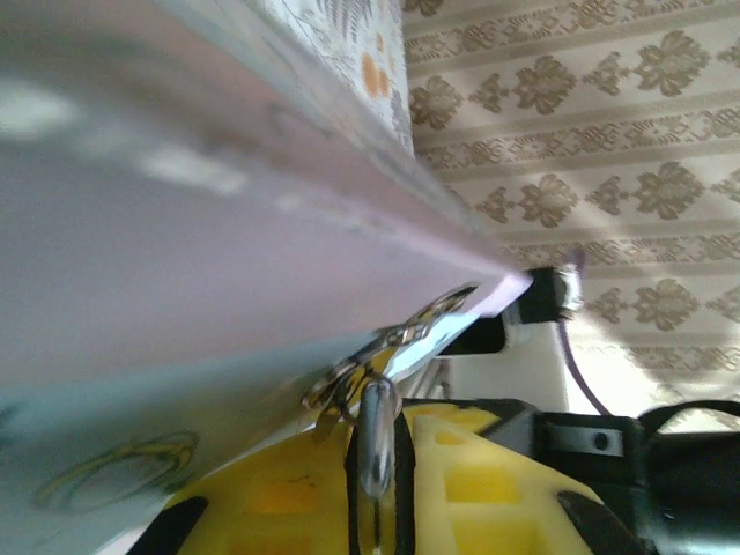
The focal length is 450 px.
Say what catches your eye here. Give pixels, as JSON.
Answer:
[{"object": "tin", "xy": [174, 265]}]

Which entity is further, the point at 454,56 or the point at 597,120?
the point at 454,56

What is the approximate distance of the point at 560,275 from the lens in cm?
18.4

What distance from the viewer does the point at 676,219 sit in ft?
1.75

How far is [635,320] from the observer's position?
573mm

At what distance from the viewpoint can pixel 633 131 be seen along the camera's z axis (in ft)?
1.73

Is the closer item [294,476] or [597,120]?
[294,476]

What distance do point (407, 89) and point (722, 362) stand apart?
0.51 metres

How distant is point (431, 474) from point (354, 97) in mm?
364

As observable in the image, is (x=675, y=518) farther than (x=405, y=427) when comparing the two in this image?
Yes

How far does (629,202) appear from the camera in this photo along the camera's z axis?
54.5cm

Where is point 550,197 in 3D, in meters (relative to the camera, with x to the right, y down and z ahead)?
(0.226, -0.104, 0.573)

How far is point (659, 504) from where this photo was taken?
0.19 m

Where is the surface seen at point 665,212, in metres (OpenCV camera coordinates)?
(0.349, -0.079, 0.535)

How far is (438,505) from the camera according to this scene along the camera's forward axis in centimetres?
6.1

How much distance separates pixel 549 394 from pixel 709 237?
1.582 ft

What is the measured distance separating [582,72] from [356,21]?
0.962ft

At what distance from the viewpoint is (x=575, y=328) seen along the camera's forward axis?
59.9cm
